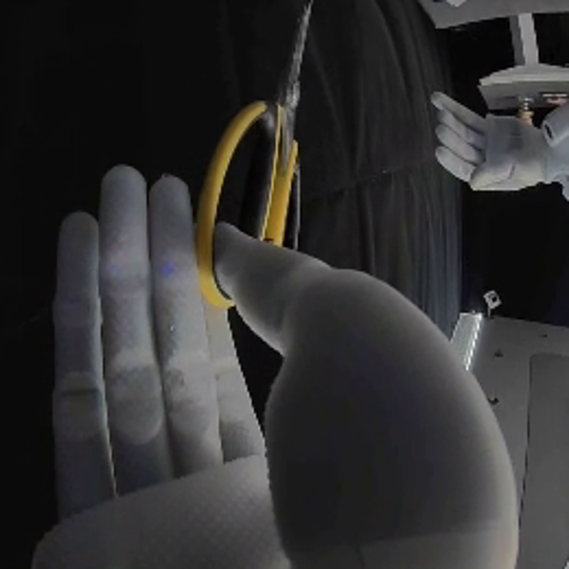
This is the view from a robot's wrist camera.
From where this photo was taken, how far away is the point at (51, 222) (meters)?
=> 0.33 m or so.
Checking: how far is the point at (370, 123) from the point at (51, 222) (meters)?
=> They're about 1.00 m apart.
I want to know how far the point at (524, 202) is from the camera. Use meters.
=> The depth is 2.17 m.
I need to know which of the point at (381, 134) and the point at (405, 18) is farther from the camera.
=> That would be the point at (405, 18).
